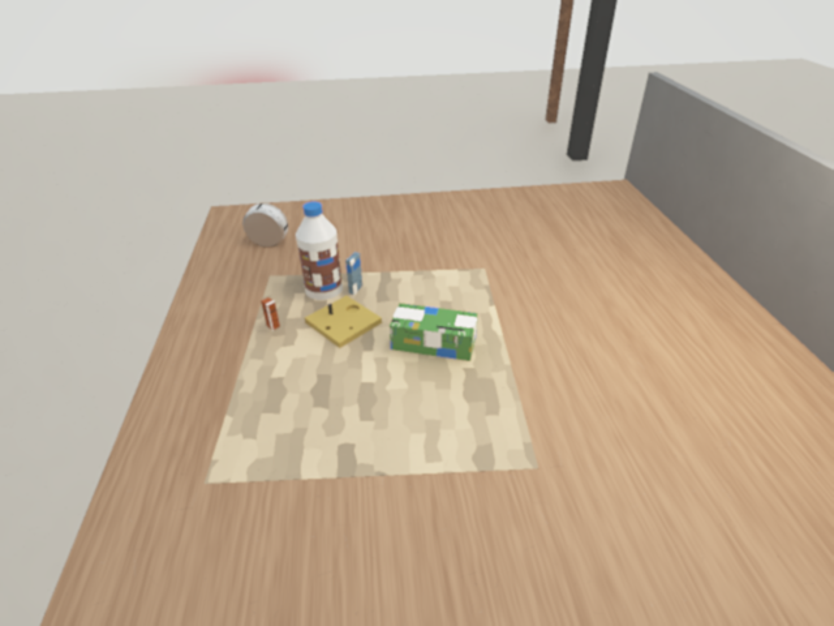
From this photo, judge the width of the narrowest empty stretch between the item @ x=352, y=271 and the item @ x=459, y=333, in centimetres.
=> 12
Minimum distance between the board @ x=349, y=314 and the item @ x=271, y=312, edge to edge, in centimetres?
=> 4
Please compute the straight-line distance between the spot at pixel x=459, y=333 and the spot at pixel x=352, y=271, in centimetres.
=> 24
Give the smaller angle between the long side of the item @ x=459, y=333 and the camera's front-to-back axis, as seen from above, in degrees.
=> 76
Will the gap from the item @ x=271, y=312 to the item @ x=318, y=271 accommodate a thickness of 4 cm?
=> yes
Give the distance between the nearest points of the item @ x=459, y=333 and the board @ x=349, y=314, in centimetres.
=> 3
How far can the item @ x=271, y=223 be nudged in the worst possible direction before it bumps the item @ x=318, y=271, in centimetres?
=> 14
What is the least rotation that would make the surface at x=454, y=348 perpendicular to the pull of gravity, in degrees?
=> 90
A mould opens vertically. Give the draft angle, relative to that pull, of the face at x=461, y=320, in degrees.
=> 90
